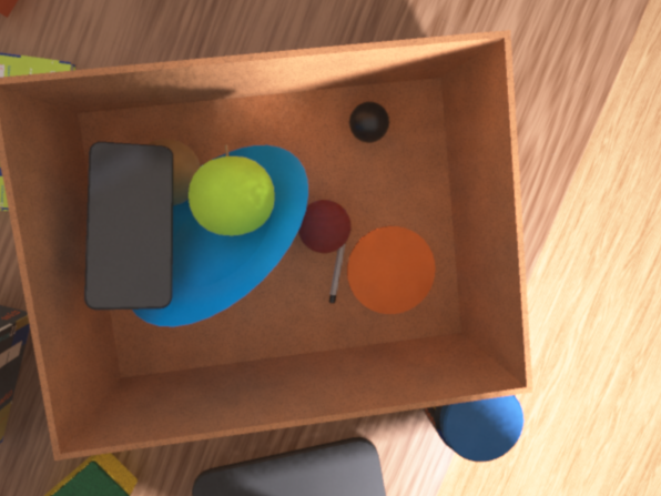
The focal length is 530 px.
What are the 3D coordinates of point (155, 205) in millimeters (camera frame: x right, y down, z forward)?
(-154, -37, 470)

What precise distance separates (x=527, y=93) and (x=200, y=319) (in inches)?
17.07

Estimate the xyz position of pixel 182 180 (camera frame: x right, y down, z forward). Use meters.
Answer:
(-0.143, -0.065, 0.512)

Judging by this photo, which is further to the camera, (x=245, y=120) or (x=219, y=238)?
(x=245, y=120)

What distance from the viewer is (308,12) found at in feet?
1.86

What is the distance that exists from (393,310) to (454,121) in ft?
0.71

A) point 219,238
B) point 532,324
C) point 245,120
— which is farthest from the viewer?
point 532,324

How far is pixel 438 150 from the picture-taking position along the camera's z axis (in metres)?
0.60

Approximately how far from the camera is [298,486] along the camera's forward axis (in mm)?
622

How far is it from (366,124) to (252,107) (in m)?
0.13

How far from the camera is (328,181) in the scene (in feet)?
1.93

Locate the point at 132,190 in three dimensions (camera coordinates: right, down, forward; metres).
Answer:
(-0.173, -0.051, 0.465)

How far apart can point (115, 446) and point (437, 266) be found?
374 mm

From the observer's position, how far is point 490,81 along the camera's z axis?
0.46 m

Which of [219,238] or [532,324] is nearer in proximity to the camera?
[219,238]

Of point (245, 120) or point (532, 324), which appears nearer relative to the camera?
point (245, 120)

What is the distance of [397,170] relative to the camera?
1.950 ft

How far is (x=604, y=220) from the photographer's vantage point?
1555mm

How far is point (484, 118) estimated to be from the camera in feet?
1.58

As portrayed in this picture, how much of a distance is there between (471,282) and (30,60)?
507 millimetres

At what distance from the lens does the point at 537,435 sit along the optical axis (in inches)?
63.77

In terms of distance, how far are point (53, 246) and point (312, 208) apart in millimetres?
241

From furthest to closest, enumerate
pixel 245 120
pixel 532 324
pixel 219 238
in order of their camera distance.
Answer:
pixel 532 324 > pixel 245 120 > pixel 219 238
